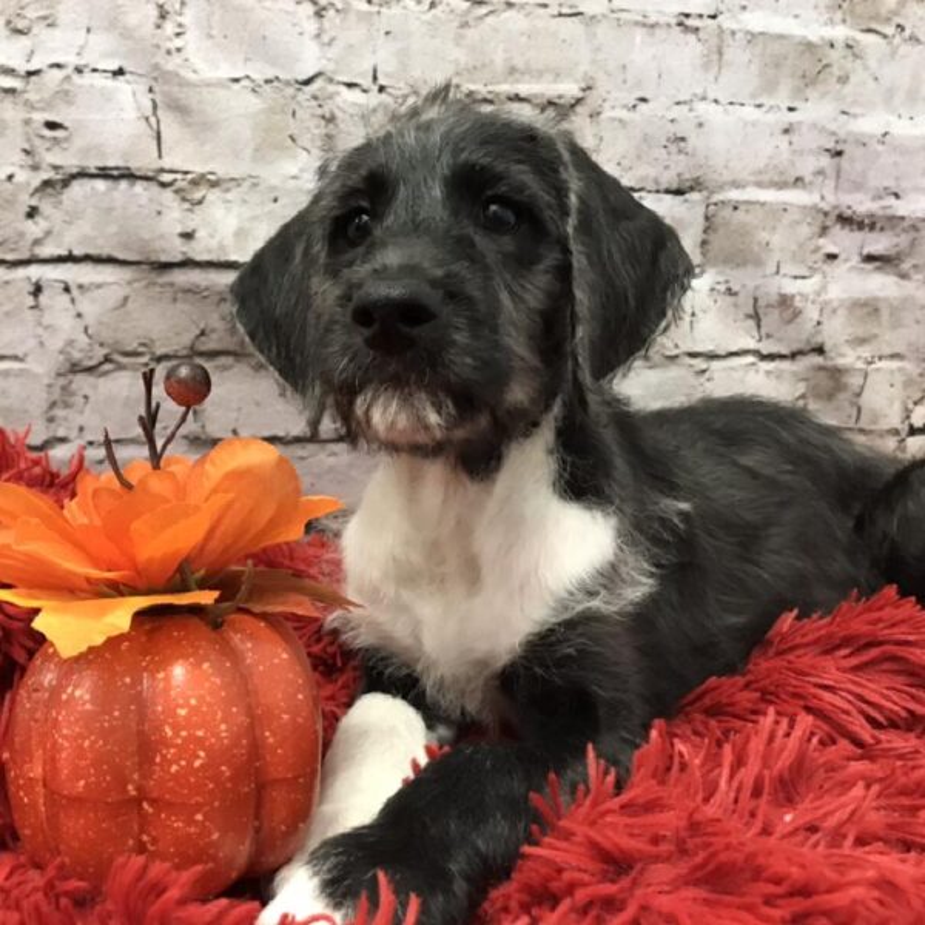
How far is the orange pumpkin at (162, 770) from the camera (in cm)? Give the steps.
Endpoints: (4, 752), (321, 752)
Physical span ≈ 10.0 cm
Span in the image = 321 - 4 = 317 px
Focal length ≈ 1060 px
Depth = focal length * physical span / span in the image = 1060 * 10.0 / 317 = 33.4 cm
